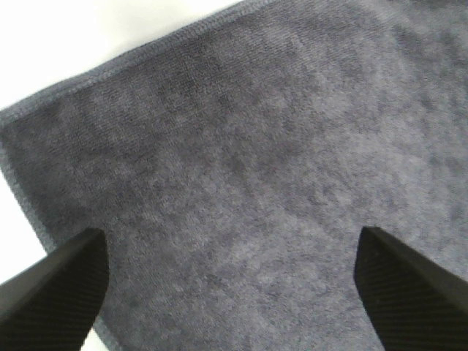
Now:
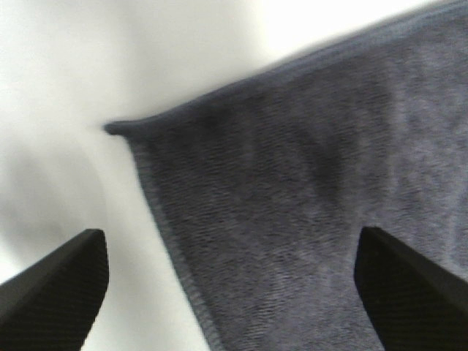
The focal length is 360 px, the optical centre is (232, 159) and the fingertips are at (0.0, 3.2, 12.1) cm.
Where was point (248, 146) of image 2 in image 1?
[85, 129]
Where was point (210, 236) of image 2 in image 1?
[63, 206]
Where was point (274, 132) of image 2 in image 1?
[106, 118]
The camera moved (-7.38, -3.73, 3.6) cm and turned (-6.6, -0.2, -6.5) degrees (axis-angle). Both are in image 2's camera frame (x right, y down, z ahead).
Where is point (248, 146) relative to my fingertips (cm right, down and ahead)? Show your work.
In image 1: (85, 129)
Lens distortion: small
Corrected for the turn = (85, 129) rotated by (6.6, 0.2, 6.5) degrees = (90, 70)
Shift in x = 90 - 248 = -158 px
Pixels from centre = 90 - 232 = -142 px
Depth = (focal length * move right - pixels from centre * move ahead) / shift = (360 * (-7.38) - (-142) * 3.6) / (-158) = (-2656.8 - (-511.2)) / (-158) = -2145.6 / (-158) = 13.6 cm
Right of the camera = (x - centre x) * depth / focal length = (248 - 232) * 13.6 / 360 = 0.6 cm
Down from the camera = (y - centre y) * depth / focal length = (146 - 159) * 13.6 / 360 = -0.5 cm
Offset = (right, down, depth) - fingertips = (0.6, -0.5, 13.6) - (0.0, 3.2, 12.1) = (0.6, -3.7, 1.5) cm
If I closed now, would that point be between the fingertips? no
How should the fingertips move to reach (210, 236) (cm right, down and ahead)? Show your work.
In image 1: (63, 206)
Lens distortion: small
Corrected for the turn = (63, 206) rotated by (6.6, 0.2, 6.5) degrees = (64, 145)
Shift in x = 64 - 210 = -146 px
Pixels from centre = 64 - 232 = -168 px
Depth = (focal length * move right - pixels from centre * move ahead) / shift = (360 * (-7.38) - (-168) * 3.6) / (-146) = (-2656.8 - (-604.8)) / (-146) = -2052 / (-146) = 14.1 cm
Right of the camera = (x - centre x) * depth / focal length = (210 - 232) * 14.1 / 360 = -0.9 cm
Down from the camera = (y - centre y) * depth / focal length = (236 - 159) * 14.1 / 360 = 3.0 cm
Offset = (right, down, depth) - fingertips = (-0.9, 3.0, 14.1) - (0.0, 3.2, 12.1) = (-0.9, -0.2, 2.0) cm
If I closed now, would that point be between the fingertips? no
